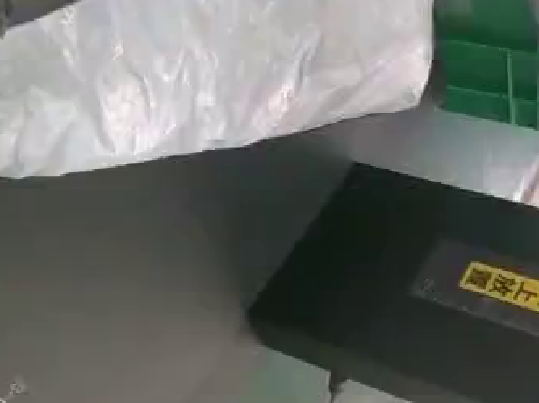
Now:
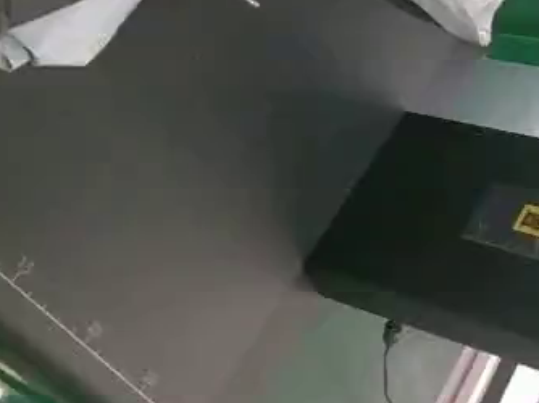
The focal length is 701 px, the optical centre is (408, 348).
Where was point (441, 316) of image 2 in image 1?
[387, 373]
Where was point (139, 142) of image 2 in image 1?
[72, 196]
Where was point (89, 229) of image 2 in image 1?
[14, 285]
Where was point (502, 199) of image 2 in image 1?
[449, 255]
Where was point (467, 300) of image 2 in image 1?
[411, 358]
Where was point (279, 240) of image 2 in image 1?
[222, 292]
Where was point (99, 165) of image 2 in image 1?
[27, 219]
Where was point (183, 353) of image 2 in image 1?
out of view
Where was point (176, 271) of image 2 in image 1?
[109, 326]
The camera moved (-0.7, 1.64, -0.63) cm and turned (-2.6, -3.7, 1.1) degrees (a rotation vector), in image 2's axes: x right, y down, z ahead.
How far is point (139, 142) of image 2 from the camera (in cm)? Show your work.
Same point in image 1: (72, 196)
Lens distortion: small
With the camera's turn undone = (72, 196) rotated by (2.6, 3.7, -1.1) degrees = (120, 173)
Parallax in y = 173 - 142 = 31 px
Pixels from centre = 173 - 348 = -175 px
Depth = (focal length * move down - pixels from centre * move ahead) / parallax = (701 * 1.64 - (-175) * (-0.63)) / 31 = (1149.64 - 110.25) / 31 = 1039.39 / 31 = 33.5 cm
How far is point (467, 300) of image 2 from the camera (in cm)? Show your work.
Same point in image 1: (411, 358)
Lens distortion: small
With the camera's turn undone = (411, 358) rotated by (2.6, 3.7, -1.1) degrees = (456, 326)
Parallax in y = 326 - 300 = 26 px
Pixels from centre = 326 - 348 = -22 px
Depth = (focal length * move down - pixels from centre * move ahead) / parallax = (701 * 1.64 - (-22) * (-0.63)) / 26 = (1149.64 - 13.86) / 26 = 1135.78 / 26 = 43.7 cm
